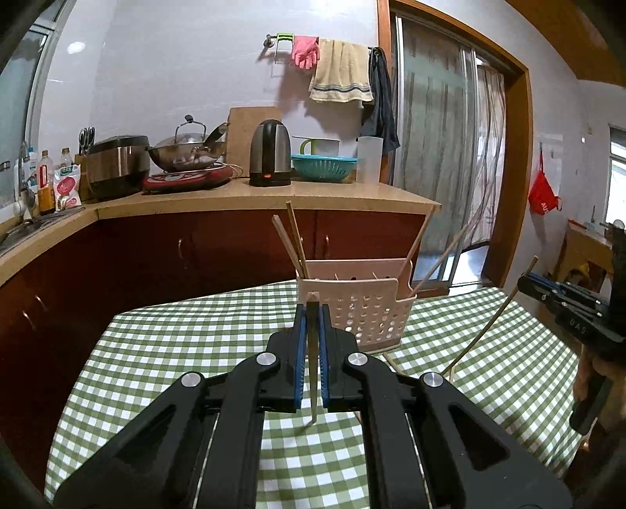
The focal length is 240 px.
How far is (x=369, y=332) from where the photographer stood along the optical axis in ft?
1.135

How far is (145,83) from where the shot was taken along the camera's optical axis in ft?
2.626

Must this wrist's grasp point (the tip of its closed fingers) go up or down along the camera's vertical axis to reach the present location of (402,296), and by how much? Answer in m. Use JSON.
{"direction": "down", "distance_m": 0.038}

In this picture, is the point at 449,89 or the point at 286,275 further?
the point at 449,89

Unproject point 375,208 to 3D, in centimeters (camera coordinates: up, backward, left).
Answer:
(12.6, -66.1, -17.8)

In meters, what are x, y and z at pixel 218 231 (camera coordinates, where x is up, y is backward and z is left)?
(0.058, -0.636, 0.263)

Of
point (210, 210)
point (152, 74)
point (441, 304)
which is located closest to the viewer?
point (441, 304)

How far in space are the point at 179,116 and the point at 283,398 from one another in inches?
51.11

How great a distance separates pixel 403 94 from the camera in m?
1.118

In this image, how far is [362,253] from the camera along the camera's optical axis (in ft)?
2.409

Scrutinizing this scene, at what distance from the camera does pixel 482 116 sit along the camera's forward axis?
1.380 m

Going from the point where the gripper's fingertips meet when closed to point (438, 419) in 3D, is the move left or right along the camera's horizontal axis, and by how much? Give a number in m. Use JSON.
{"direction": "right", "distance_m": 0.032}

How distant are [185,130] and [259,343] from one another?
0.713 meters

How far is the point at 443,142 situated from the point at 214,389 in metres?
1.885

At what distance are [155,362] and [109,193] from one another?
0.689 meters

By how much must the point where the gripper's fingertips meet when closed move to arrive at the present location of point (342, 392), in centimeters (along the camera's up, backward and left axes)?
(-0.8, 6.6, -0.9)

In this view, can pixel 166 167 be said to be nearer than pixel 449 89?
Yes

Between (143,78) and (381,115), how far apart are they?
1282 mm

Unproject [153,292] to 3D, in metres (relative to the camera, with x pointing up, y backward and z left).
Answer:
(-0.132, -0.671, 0.531)

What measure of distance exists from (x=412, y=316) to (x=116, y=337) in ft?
1.960

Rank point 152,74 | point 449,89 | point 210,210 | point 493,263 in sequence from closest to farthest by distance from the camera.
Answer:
point 210,210 < point 152,74 < point 449,89 < point 493,263

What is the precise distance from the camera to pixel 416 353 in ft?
1.185

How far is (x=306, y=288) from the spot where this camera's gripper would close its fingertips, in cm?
17.4

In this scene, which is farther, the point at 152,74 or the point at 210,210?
the point at 152,74

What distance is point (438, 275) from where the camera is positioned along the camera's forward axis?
171.5cm

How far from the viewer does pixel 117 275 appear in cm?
62.4

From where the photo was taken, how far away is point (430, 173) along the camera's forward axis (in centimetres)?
151.7
